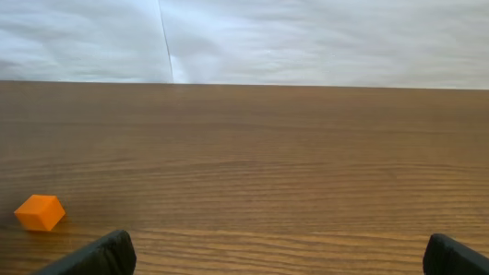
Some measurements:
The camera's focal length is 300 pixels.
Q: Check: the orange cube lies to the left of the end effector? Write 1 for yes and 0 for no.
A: 1
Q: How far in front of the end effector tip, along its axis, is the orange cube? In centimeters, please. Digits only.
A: 13.4
